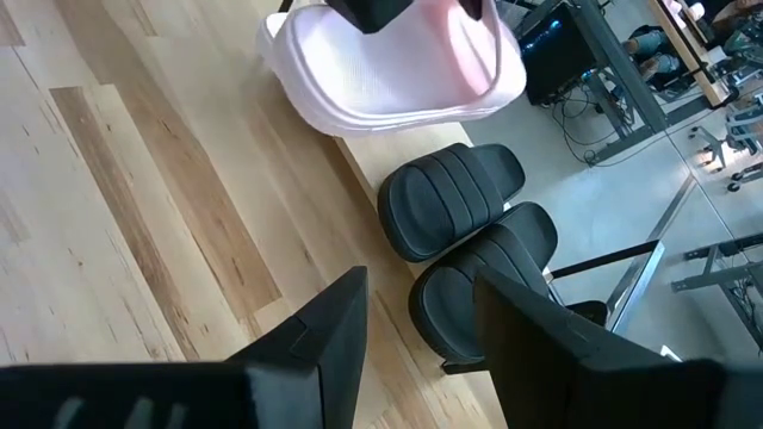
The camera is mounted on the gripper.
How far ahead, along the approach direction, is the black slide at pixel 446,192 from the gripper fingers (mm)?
About 259 mm.
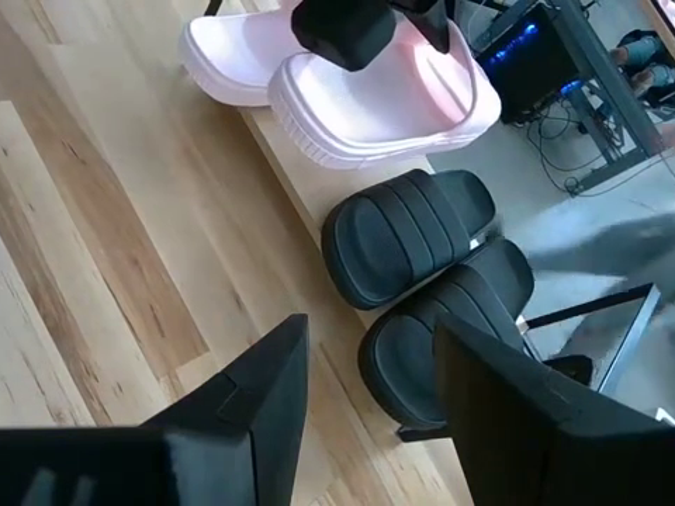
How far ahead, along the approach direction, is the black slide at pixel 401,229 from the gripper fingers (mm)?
About 257 mm.
